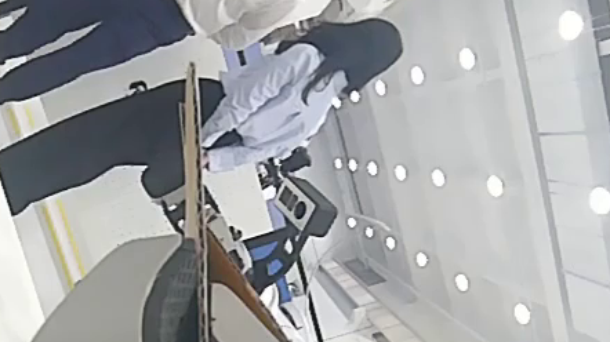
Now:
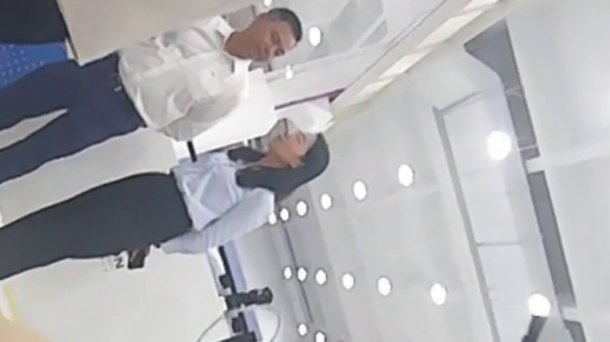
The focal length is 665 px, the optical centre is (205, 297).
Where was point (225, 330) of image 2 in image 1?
[268, 222]
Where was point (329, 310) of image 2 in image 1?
[379, 203]
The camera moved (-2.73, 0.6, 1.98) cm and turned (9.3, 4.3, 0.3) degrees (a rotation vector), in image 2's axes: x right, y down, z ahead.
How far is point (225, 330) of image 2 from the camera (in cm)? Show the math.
Same point in image 1: (268, 222)
Lens distortion: small
With the camera's turn undone = (268, 222) rotated by (-9.3, -4.3, -0.3) degrees = (217, 330)
Shift in x = 217 - 225 = -8 px, too small to triangulate
Estimated depth ≈ 327.8 cm
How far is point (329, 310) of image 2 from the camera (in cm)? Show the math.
Same point in image 1: (379, 203)
Lens distortion: small
With the camera's turn undone = (379, 203) rotated by (-9.3, -4.3, -0.3) degrees = (325, 311)
Shift in x = 325 - 329 = -4 px, too small to triangulate
Estimated depth ≈ 693.5 cm
